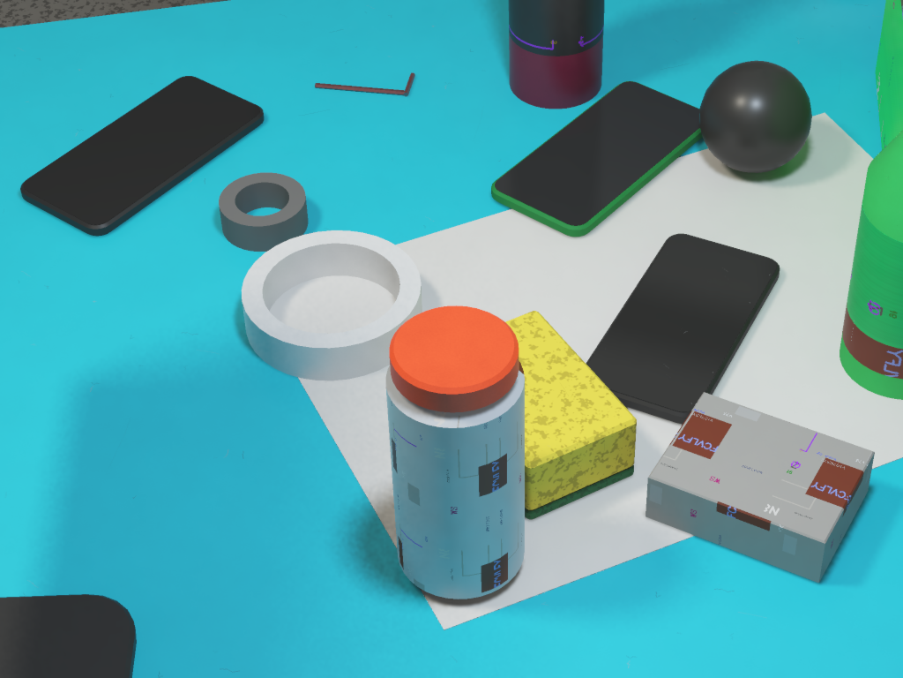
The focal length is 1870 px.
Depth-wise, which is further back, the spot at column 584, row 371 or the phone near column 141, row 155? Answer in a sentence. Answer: Between the spot at column 584, row 371 and the phone near column 141, row 155, the greater distance from the camera belongs to the phone near column 141, row 155.
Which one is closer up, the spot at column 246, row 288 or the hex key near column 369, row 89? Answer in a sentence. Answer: Weighing the spot at column 246, row 288 against the hex key near column 369, row 89 for camera distance, the nearer is the spot at column 246, row 288.
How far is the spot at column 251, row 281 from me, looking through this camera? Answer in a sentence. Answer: Measured from the camera, the spot at column 251, row 281 is 103.4 centimetres away.
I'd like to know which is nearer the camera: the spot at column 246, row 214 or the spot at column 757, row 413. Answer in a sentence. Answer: Looking at the spot at column 246, row 214 and the spot at column 757, row 413, what sits nearer the lens is the spot at column 757, row 413.
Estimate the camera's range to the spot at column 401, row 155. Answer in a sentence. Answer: In camera coordinates, the spot at column 401, row 155 has a depth of 115.7 centimetres.
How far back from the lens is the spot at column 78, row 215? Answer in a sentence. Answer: In this image, the depth of the spot at column 78, row 215 is roughly 110.8 centimetres.
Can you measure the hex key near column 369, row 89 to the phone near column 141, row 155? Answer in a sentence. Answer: In the real scene, the hex key near column 369, row 89 and the phone near column 141, row 155 are separated by 15.7 centimetres, point to point.
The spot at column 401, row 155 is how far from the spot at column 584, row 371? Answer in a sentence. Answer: The segment joining the spot at column 584, row 371 and the spot at column 401, row 155 has a length of 26.3 centimetres.
